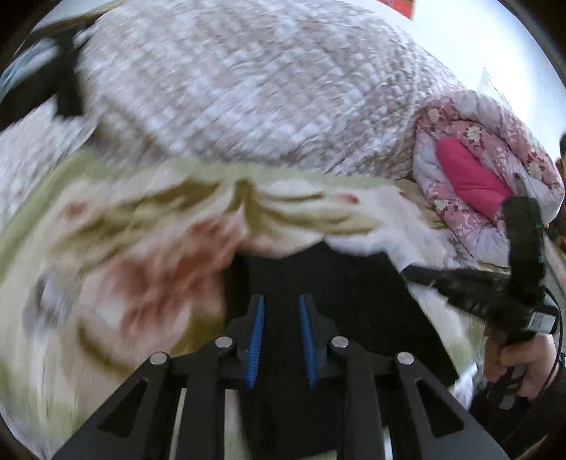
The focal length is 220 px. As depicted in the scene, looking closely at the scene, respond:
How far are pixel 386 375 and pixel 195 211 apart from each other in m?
0.314

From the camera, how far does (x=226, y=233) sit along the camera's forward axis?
275mm

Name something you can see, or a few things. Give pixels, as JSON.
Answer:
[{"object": "pants", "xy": [340, 283]}, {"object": "rolled pink flowered quilt", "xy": [478, 170]}]

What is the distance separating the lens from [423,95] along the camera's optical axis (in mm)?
397

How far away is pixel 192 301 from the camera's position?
19.8 cm

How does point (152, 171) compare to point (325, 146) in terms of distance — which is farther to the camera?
point (325, 146)

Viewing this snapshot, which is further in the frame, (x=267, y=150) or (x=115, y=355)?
(x=267, y=150)

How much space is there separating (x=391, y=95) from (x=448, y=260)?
424 mm

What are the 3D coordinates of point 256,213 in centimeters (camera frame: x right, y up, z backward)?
(-3.6, 4.5, -33.5)

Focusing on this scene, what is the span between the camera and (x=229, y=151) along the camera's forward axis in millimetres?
422

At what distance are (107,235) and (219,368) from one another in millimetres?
249

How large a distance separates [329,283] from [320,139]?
0.359 m

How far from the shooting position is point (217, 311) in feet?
0.629

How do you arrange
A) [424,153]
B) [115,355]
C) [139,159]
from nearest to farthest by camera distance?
[115,355], [139,159], [424,153]

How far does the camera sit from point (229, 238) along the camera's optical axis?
0.882 feet

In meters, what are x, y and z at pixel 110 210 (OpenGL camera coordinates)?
(-0.230, 0.044, -0.227)

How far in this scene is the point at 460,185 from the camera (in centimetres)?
40.2

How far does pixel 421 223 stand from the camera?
1.212 ft
